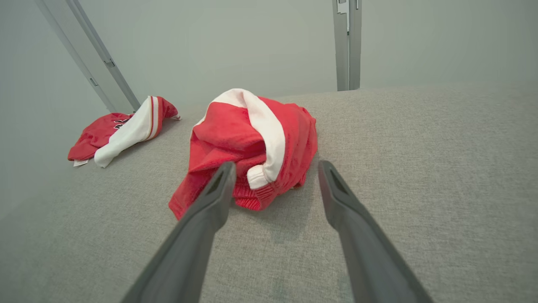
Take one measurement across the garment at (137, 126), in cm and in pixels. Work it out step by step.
Actual size ≈ 15.8 cm
Opposite edges: (94, 158), (170, 103)
Size in the image = sqrt((170 - 94)^2 + (158 - 103)^2) = 94 px
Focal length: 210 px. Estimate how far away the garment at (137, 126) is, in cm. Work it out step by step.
Depth = focal length * actual size / size in the image = 210 * 15.8 / 94 = 35.3 cm
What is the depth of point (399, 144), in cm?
22.9
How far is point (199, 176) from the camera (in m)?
0.183
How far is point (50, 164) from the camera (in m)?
0.679
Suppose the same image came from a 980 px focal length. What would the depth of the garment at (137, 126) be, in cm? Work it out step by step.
Depth = focal length * actual size / size in the image = 980 * 15.8 / 94 = 164.7 cm
